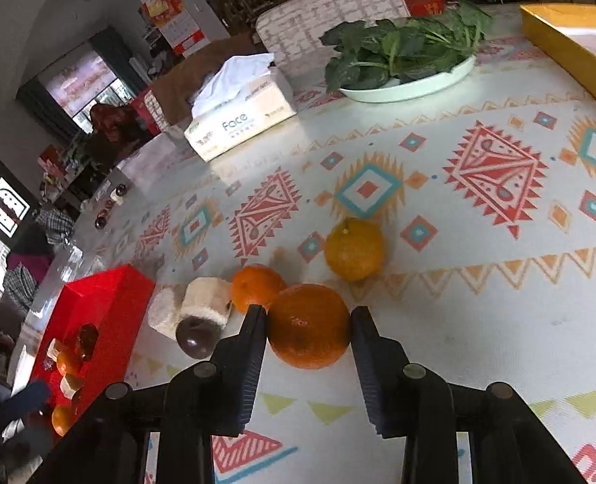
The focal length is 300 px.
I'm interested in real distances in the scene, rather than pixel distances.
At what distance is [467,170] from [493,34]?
286 mm

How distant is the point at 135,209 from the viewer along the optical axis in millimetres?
456

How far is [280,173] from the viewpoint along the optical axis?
0.276 meters

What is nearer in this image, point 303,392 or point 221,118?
point 303,392

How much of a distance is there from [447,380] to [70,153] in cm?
434.1

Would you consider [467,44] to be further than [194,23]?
No

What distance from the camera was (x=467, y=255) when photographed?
139mm

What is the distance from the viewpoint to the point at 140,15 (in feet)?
14.232

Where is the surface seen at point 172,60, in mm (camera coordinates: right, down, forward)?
(-1214, -1735, 2299)

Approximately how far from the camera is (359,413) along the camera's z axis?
12.0cm

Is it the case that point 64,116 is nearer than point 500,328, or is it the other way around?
point 500,328

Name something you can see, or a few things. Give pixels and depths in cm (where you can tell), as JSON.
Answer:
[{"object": "tray", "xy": [108, 290]}, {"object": "dark fruit", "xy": [197, 337], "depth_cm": 17.2}, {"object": "tissue box", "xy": [240, 117], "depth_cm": 33.7}]

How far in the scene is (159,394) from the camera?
0.233 ft

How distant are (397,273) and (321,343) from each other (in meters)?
0.068

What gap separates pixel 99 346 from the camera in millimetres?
202

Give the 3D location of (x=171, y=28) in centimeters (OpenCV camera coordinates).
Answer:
(-112.3, -185.8, 195.7)

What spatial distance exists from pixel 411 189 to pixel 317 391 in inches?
5.35

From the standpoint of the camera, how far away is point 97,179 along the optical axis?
3168 millimetres
